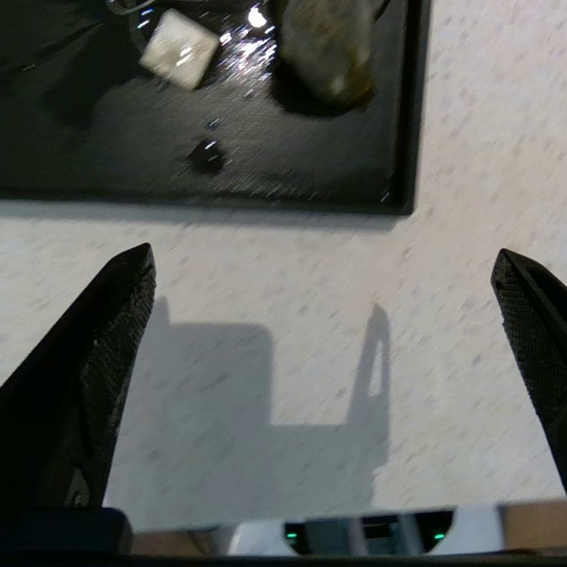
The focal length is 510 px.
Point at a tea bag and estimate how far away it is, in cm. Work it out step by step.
Location: (325, 28)
Edges: (281, 53), (370, 53)
Size in pixels = 370 - 281 = 89 px
Actual size ≈ 3.3 cm
Depth = focal length · actual size / size in pixels = 510 · 3.3 / 89 = 18.9 cm
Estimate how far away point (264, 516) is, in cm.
24.7
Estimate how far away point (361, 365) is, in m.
0.236
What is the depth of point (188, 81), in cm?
19.6
